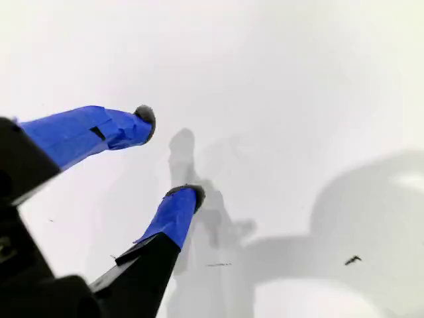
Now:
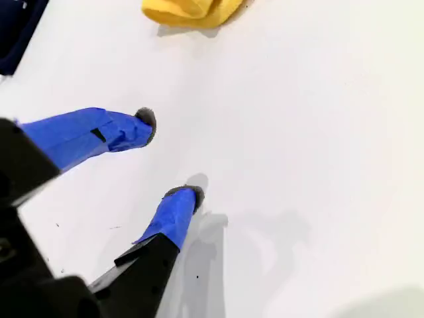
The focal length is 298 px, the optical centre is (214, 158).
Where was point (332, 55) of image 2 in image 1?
out of view
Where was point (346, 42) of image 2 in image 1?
out of view
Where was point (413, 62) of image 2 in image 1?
out of view
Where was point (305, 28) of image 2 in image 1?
out of view
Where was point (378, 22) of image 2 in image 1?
out of view
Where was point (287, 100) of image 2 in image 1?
out of view
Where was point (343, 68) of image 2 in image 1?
out of view
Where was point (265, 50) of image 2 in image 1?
out of view
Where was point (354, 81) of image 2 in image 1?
out of view
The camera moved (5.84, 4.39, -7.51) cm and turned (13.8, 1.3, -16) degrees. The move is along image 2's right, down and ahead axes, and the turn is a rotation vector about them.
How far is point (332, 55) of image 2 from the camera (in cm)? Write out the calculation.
Match in image 1: out of view, so can't triangulate
Depth by eye ≈ 14.1 cm
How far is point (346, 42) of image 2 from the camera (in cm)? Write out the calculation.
Match in image 1: out of view, so can't triangulate
Depth by eye ≈ 13.9 cm
